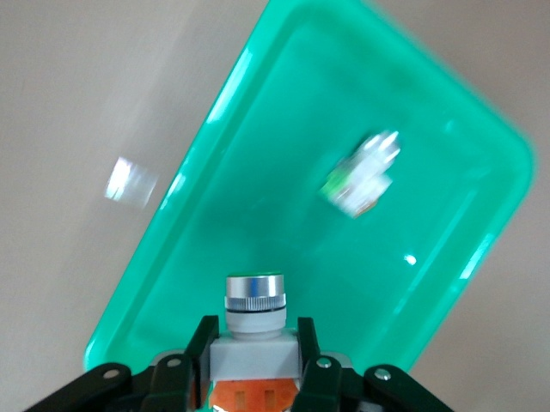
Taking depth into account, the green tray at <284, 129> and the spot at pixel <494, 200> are 8 in apart.
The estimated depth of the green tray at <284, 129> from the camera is 10 in.
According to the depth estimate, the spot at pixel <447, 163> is 11 in from the camera.
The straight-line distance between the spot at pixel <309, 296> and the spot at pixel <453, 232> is 6 in.
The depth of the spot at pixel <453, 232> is 12 in.
